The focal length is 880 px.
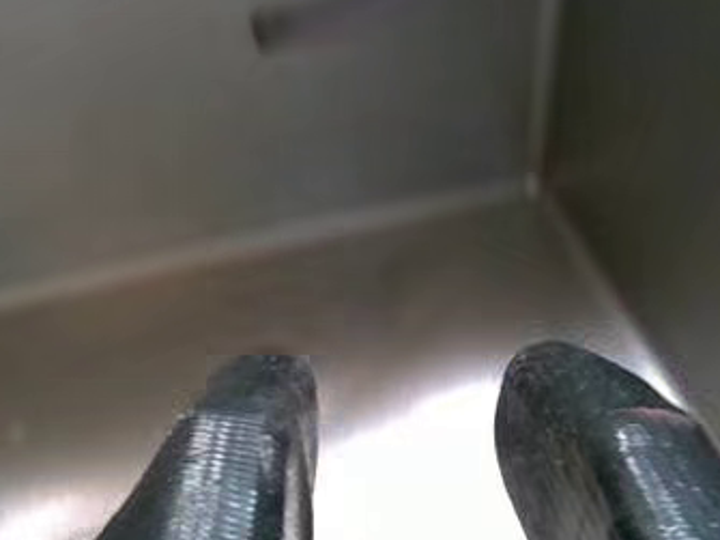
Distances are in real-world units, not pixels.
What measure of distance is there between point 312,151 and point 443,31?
86 millimetres

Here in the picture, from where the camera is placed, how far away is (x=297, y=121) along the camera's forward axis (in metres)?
0.42

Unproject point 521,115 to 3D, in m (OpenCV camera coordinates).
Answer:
(0.084, -0.079, 0.448)

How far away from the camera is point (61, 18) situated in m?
0.36

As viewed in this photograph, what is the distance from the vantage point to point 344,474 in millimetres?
368

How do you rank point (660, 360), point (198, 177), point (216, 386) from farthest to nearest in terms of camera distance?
point (198, 177) > point (660, 360) > point (216, 386)

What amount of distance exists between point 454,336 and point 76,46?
217 millimetres

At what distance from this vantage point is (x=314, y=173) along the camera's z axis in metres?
0.44

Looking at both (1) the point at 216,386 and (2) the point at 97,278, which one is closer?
(1) the point at 216,386

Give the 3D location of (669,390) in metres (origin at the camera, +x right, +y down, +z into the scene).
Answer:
(0.135, 0.053, 0.369)

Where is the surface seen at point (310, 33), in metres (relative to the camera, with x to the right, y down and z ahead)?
(-0.022, -0.105, 0.389)

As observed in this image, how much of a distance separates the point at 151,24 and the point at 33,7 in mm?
48

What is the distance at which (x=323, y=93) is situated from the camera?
1.349 feet

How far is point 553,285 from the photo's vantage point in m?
0.43

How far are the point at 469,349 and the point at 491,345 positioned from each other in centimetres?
1.1

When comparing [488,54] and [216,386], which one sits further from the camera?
[488,54]

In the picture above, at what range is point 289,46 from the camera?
15.39 inches

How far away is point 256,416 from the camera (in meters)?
0.08

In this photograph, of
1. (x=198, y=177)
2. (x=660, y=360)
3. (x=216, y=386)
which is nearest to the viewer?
(x=216, y=386)

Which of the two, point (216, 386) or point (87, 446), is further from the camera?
point (87, 446)

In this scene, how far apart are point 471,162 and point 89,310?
8.52 inches

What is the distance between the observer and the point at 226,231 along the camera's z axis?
45.2 cm

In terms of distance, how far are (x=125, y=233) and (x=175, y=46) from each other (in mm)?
107
